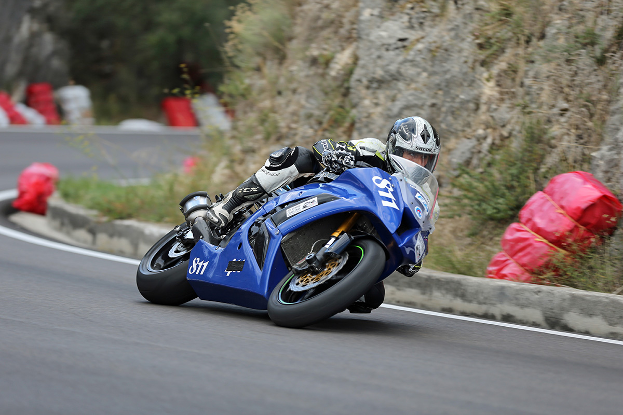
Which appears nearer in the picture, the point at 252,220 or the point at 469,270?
the point at 252,220

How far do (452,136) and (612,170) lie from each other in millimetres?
4356

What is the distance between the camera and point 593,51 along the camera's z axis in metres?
16.1

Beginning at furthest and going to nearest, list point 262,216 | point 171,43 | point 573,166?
point 171,43, point 573,166, point 262,216

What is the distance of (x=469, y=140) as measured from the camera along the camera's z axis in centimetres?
1795

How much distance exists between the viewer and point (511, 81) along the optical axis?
17719 millimetres

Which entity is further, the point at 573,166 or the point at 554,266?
the point at 573,166

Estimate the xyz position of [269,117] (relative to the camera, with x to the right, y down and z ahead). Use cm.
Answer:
(-63, -133, 2267)

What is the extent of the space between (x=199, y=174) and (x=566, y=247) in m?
10.3

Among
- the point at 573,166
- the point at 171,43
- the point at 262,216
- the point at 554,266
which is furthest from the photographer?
the point at 171,43

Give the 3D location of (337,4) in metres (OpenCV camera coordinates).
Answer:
(0.38, -2.96, 22.42)

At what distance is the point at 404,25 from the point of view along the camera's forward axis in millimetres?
20156

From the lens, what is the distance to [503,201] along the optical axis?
15773 millimetres

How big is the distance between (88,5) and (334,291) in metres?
55.3

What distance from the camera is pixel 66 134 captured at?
4337 cm

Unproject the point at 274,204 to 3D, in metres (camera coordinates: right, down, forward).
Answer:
(-0.26, -0.02, 10.76)

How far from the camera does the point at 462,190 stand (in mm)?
17328

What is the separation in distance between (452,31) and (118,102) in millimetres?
45675

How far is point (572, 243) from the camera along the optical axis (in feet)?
42.9

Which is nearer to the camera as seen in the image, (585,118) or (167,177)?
(585,118)

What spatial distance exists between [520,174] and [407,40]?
15.3ft

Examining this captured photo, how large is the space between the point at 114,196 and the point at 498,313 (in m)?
9.99

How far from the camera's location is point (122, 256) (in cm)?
1837
